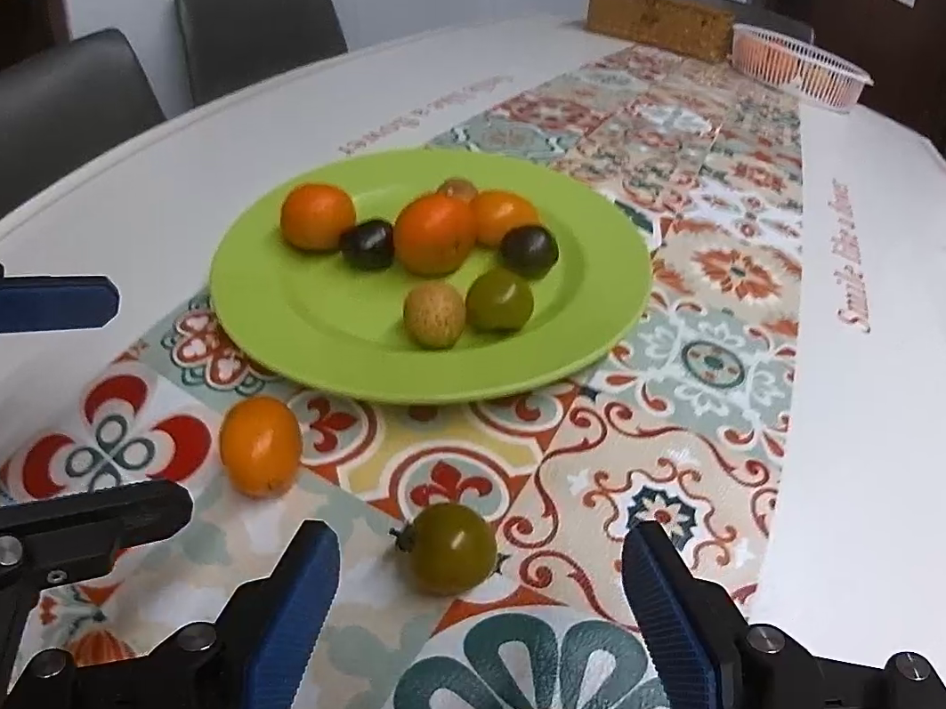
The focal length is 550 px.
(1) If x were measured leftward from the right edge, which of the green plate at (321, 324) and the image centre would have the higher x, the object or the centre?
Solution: The object
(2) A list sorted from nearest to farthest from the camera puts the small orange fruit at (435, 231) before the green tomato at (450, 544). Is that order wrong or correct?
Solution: Wrong
